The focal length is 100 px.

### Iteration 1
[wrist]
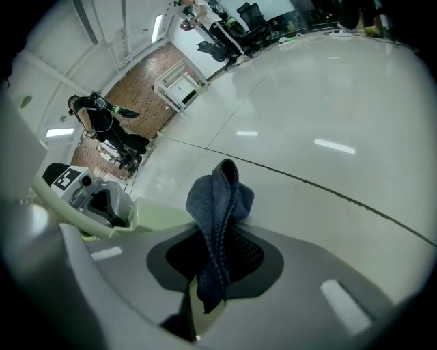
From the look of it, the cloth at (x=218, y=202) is 8.9 centimetres from the camera.
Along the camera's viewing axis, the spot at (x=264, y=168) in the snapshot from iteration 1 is 14.4 centimetres out.

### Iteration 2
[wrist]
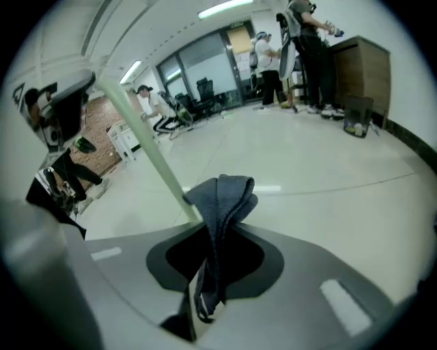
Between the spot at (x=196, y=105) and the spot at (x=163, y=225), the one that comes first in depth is the spot at (x=163, y=225).
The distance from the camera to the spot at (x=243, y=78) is 232.6 centimetres.

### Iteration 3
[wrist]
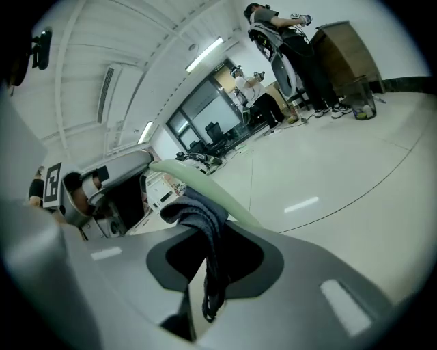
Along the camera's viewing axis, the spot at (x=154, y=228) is 133.3 centimetres out.
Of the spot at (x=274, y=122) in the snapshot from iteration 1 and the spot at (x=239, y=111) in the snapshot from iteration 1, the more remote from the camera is the spot at (x=239, y=111) in the snapshot from iteration 1.
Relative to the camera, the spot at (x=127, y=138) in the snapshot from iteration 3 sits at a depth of 304.7 centimetres.
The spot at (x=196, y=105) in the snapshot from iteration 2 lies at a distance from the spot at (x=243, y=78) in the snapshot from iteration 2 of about 162.9 centimetres.
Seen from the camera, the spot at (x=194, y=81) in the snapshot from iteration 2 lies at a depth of 265.9 centimetres.
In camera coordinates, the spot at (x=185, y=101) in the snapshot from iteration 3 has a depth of 336.1 centimetres.
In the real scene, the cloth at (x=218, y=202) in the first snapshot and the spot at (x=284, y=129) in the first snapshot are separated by 16.2 centimetres, point to point.
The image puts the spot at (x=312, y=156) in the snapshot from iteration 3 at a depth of 47.8 centimetres.
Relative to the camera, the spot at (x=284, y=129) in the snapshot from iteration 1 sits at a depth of 15.2 centimetres.
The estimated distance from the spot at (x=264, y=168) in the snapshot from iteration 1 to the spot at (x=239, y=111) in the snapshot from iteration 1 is 22.6 centimetres.
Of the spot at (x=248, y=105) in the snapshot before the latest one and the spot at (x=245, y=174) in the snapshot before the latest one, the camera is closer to the spot at (x=245, y=174) in the snapshot before the latest one.
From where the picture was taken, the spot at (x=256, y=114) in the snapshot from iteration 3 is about 289.6 centimetres away.
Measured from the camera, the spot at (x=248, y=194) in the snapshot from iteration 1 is 10.8 centimetres away.
